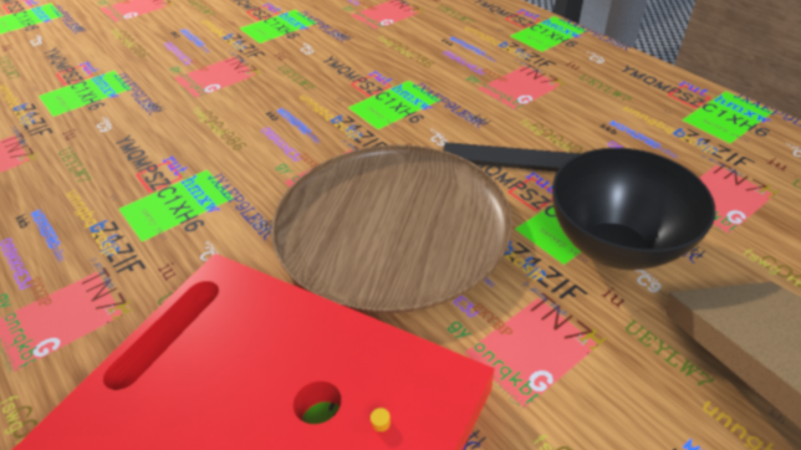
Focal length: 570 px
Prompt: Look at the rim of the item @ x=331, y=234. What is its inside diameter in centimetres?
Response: 17.7

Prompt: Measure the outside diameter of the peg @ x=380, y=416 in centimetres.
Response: 1.0

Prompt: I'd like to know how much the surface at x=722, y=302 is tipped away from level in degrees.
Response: 28

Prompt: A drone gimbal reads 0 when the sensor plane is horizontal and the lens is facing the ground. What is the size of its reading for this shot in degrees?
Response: 46

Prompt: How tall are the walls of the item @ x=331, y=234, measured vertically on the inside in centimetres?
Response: 1.2

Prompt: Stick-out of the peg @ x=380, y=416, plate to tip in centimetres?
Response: 0.7

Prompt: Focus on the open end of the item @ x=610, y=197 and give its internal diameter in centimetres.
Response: 10.4

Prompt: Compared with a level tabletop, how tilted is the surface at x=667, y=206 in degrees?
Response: 55

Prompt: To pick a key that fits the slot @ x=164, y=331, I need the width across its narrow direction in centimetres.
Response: 2.1

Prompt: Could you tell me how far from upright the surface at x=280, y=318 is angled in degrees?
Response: 90

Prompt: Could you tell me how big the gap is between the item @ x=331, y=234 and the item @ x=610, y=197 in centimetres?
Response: 3.4

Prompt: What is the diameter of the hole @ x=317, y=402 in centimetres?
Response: 2.7

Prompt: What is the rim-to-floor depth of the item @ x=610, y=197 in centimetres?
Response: 4.8

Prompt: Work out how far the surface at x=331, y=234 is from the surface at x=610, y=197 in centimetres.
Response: 21.6

